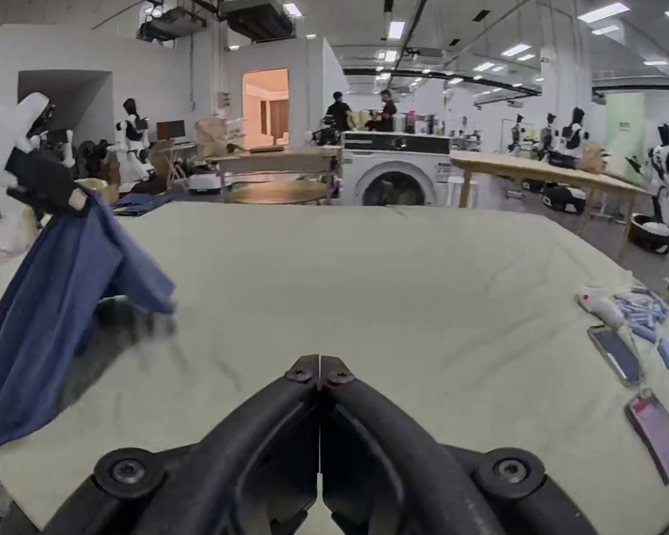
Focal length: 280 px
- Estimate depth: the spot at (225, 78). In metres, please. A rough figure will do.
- ~5.1 m
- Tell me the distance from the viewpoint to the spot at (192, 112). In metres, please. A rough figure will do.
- ~5.0 m
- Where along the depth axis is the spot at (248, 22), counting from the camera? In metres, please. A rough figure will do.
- ~3.7 m
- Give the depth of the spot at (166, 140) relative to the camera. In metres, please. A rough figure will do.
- ~4.3 m
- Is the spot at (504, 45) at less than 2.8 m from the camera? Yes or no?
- no
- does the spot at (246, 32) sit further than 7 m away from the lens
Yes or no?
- no
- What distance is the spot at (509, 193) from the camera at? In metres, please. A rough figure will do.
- ~3.8 m
